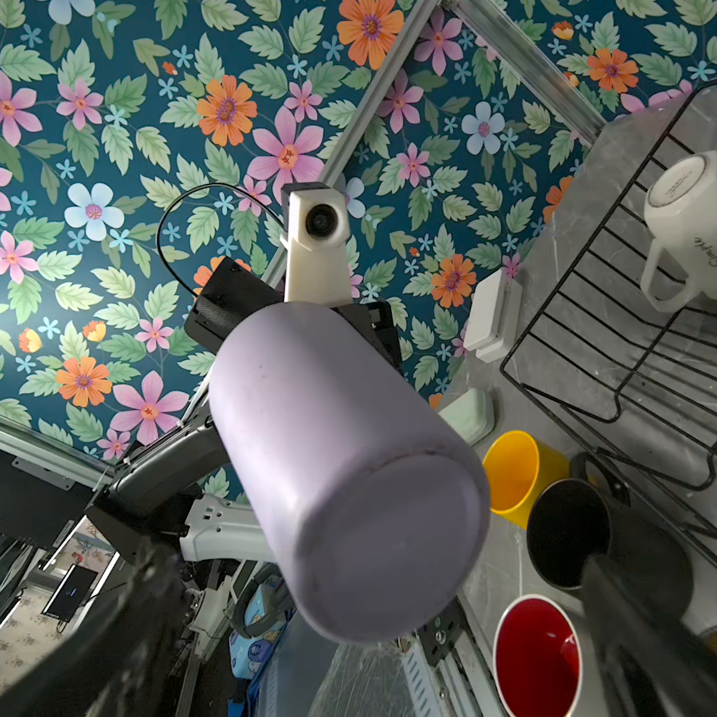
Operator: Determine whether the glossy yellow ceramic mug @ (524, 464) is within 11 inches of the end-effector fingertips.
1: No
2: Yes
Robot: 1
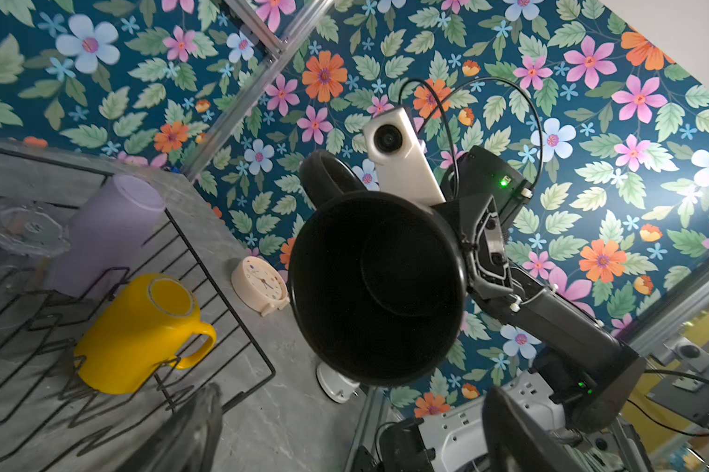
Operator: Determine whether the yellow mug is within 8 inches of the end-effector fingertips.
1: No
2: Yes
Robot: 1
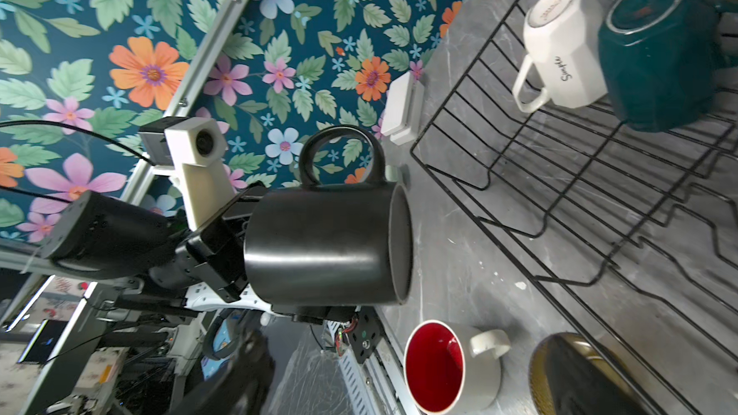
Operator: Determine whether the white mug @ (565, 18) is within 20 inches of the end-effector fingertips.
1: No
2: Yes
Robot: 2
